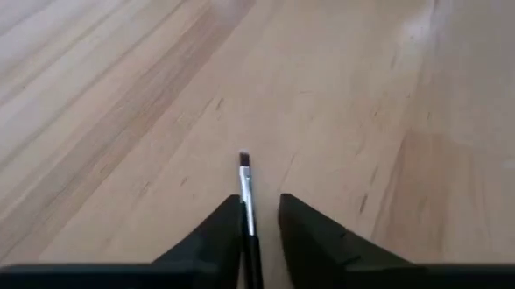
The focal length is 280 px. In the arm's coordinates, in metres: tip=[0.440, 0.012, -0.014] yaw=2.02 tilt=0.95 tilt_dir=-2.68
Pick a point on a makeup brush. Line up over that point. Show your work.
Makeup brush: pixel (246, 197)
Going straight down, the gripper lands at: (263, 209)
Offset right in the picture ≈ -0.006 m
Offset up in the picture ≈ -0.001 m
Picture right, in the arm's axes = (cos(yaw), sin(yaw)) = (cos(2.02), sin(2.02)) = (-0.434, 0.901)
Picture up, in the arm's axes = (-sin(yaw), cos(yaw)) = (-0.901, -0.434)
Move = offset right × picture right + offset up × picture up = -0.006 × (-0.434, 0.901) + (-0.001) × (-0.901, -0.434) = (0.004, -0.005) m
Goal = tip + move = (0.440, 0.012) + (0.004, -0.005) = (0.444, 0.007) m
Length of the move = √(0.004² + (-0.005)²) = 0.006 m
Lined up before the move (within 0.02 m)? 0.006 < 0.02, so yes
